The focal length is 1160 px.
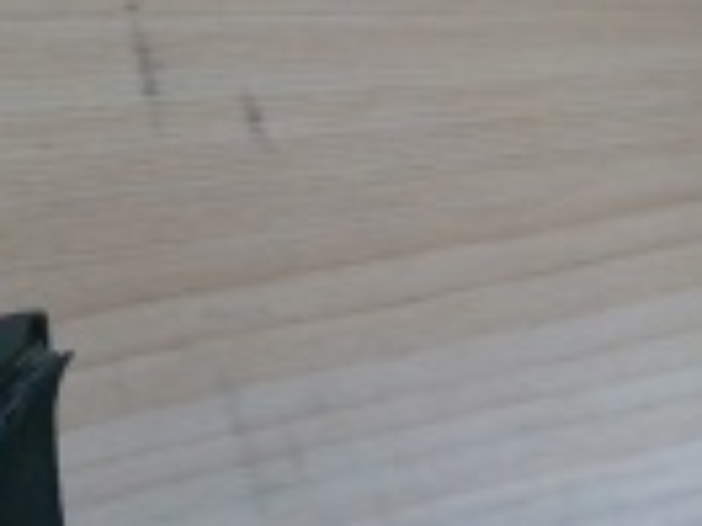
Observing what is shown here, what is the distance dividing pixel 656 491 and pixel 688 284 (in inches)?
2.00

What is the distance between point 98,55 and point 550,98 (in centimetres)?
10.3

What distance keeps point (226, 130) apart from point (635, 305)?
0.09 m

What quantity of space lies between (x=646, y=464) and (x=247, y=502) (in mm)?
76

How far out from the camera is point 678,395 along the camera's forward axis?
229mm

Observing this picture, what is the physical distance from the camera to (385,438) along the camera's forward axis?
0.21m

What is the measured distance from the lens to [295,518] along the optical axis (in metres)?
0.20

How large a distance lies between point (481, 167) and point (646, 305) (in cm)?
4.6

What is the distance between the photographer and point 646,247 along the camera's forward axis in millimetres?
250

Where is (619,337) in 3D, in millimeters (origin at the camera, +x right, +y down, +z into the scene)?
(54, 15, 234)

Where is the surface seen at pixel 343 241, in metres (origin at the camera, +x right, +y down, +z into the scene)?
(-0.002, -0.004, 0.236)

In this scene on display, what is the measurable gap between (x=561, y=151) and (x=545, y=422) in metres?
0.07

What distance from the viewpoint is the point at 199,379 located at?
212mm

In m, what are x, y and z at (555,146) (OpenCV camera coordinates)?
(0.045, -0.026, 0.263)

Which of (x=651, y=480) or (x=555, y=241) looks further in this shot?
(x=555, y=241)

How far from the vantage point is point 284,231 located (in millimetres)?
236

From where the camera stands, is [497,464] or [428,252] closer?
[497,464]

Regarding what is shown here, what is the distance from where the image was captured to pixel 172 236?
23.0 cm

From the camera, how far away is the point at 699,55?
0.951ft

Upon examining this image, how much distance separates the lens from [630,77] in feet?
0.92
